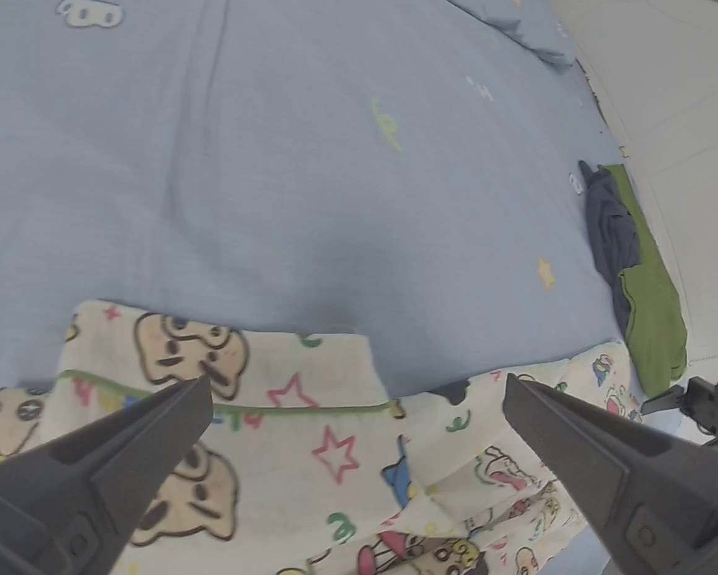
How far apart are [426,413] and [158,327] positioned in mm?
150

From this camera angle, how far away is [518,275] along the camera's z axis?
287 mm

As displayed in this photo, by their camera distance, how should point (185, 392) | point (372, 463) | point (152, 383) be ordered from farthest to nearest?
point (372, 463) > point (152, 383) > point (185, 392)

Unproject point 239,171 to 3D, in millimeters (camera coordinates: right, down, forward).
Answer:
(-69, -65, 169)

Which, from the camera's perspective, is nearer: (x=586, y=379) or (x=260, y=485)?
(x=260, y=485)

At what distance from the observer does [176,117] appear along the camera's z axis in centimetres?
15.3

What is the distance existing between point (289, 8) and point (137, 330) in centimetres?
27.9

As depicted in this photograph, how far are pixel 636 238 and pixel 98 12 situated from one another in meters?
0.699

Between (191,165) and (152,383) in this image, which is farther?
(191,165)

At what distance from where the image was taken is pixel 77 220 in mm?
120

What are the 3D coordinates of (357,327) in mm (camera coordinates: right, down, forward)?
(-1, 23, 190)

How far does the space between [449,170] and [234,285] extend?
20.8cm

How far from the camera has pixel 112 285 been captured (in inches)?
4.95

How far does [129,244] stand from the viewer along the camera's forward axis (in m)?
0.132

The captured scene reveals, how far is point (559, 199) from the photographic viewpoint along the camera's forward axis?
0.380 meters

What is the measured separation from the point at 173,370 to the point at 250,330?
42 mm

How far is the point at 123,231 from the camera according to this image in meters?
0.131

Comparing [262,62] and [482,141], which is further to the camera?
[482,141]

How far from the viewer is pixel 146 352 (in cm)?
12.4

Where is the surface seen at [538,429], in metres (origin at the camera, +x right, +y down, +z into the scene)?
(0.048, 0.040, 0.079)

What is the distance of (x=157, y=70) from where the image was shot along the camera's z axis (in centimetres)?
14.9

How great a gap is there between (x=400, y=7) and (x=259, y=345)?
0.413 metres

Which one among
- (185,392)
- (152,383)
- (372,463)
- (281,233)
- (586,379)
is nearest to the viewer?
(185,392)
